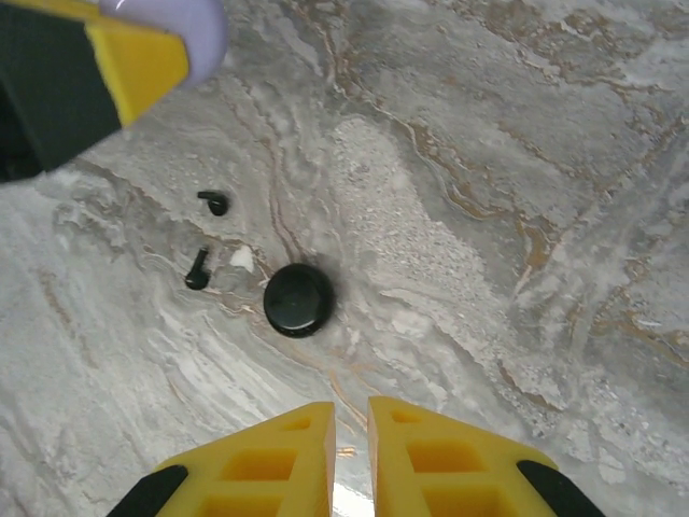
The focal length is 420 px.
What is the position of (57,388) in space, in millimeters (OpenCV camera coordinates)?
(-249, 112, 360)

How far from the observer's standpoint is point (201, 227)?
1.087ft

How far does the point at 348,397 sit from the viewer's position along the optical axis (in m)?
0.266

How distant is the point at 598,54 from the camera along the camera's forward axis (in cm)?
24.5

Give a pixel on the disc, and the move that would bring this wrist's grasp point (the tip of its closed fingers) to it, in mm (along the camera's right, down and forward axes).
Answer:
[299, 299], offset (-30, -9, 175)

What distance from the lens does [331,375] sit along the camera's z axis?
273 millimetres

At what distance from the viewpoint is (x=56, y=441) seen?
0.350 m

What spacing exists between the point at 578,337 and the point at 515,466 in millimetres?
193

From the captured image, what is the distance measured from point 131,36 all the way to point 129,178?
0.247 metres

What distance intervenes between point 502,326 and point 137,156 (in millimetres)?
331

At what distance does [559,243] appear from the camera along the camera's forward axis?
237 mm

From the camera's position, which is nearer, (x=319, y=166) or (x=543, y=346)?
(x=543, y=346)

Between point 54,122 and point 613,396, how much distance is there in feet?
0.916

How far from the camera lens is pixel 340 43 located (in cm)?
31.2

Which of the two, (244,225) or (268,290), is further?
(244,225)

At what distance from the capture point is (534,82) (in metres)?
0.256

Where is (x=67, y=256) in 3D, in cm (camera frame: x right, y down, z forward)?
(-25.6, -0.2, 38.3)

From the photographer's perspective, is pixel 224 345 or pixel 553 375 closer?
pixel 553 375
